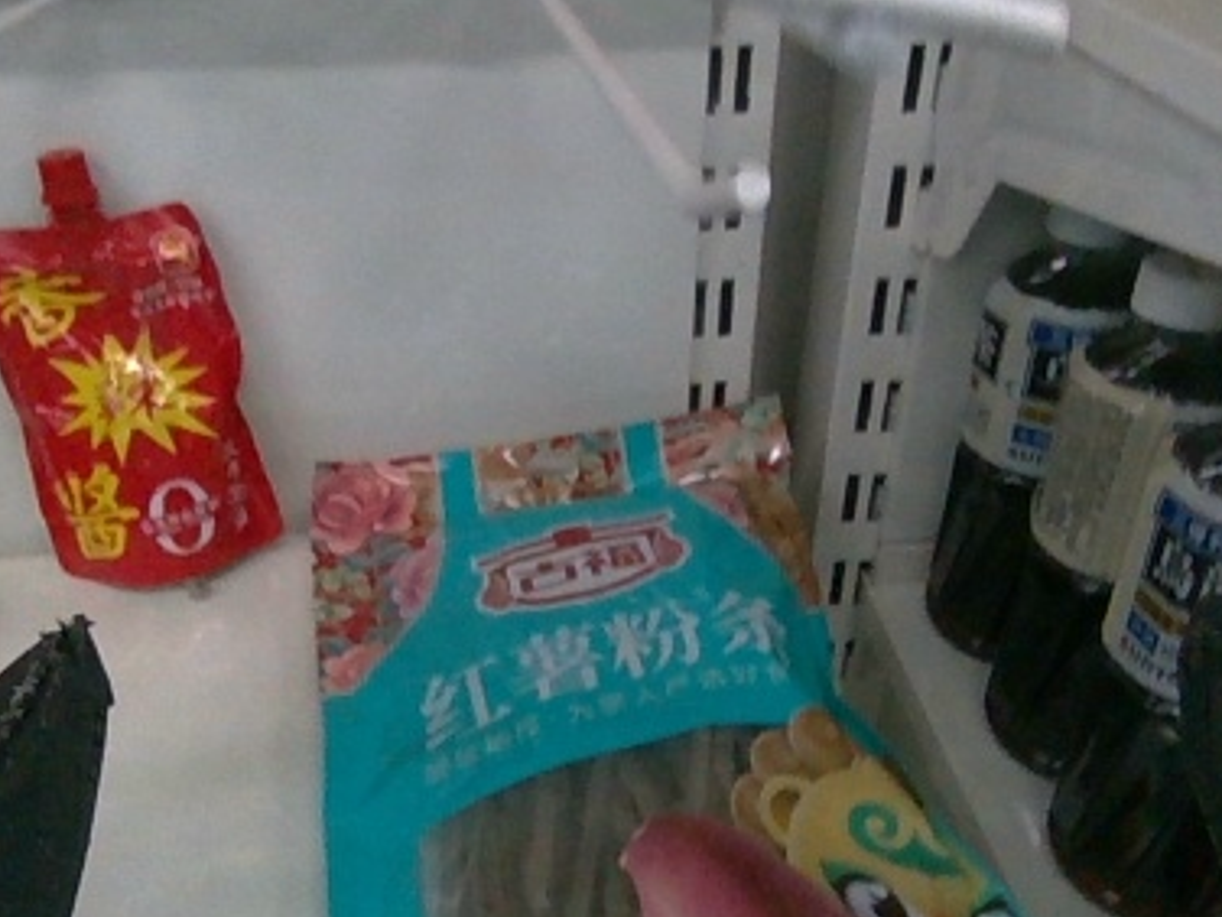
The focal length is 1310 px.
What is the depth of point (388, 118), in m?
0.483
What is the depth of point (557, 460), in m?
0.523
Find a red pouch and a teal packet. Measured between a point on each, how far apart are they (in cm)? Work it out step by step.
Red pouch: pixel (102, 310), depth ≈ 48.9 cm
Teal packet: pixel (651, 895), depth ≈ 33.7 cm
Gap in the image plane ≈ 25.0 cm
Depth gap = 48.9 - 33.7 = 15.2 cm
Total distance = √(gap in the image plane² + depth gap²) = √(25.0² + 15.2²) = 29.3 cm
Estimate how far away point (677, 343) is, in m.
0.560
